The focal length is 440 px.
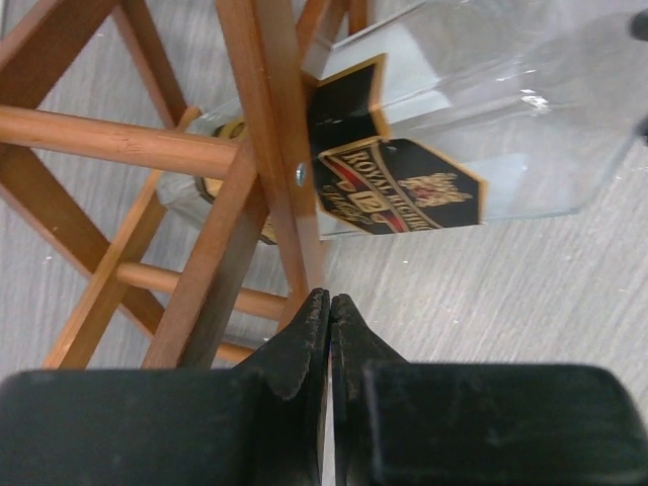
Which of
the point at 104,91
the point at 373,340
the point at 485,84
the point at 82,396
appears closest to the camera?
the point at 82,396

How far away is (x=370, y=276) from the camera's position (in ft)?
0.981

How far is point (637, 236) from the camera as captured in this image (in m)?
0.258

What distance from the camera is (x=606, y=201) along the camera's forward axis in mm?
258

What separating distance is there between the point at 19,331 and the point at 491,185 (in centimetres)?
40.1

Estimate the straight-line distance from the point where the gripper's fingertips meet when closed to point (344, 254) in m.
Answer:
0.151

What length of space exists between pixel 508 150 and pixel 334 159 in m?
0.057

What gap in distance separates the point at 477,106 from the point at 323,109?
51mm

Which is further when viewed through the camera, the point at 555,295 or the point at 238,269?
the point at 555,295

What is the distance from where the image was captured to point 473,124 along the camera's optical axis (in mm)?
124

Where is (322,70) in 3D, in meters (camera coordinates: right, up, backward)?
(0.000, 0.064, -0.161)

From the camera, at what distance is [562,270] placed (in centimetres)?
27.2

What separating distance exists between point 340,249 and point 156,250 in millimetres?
140

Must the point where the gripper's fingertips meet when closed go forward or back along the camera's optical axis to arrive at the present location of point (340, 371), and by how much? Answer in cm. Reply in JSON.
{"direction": "back", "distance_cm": 6.8}

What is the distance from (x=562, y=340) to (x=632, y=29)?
8.71 inches

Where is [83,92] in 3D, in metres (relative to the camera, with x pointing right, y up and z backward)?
(-0.169, 0.106, -0.311)

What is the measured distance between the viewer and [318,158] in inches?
6.07

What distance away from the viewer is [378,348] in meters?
0.093

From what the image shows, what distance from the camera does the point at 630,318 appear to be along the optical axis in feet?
0.885

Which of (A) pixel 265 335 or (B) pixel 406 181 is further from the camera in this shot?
(A) pixel 265 335

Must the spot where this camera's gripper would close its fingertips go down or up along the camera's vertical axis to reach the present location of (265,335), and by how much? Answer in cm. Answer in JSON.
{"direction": "down", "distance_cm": 5.0}

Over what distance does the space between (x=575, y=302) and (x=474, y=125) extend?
20.5cm

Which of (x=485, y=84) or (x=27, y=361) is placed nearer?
(x=485, y=84)

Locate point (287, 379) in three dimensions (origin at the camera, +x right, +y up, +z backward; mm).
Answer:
(-6, -23, -75)

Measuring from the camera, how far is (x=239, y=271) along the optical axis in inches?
4.81

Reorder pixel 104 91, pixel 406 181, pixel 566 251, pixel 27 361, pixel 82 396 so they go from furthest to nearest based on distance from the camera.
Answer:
pixel 27 361
pixel 104 91
pixel 566 251
pixel 406 181
pixel 82 396

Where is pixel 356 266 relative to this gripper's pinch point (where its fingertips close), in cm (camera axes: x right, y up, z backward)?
(2.1, 0.3, -15.0)
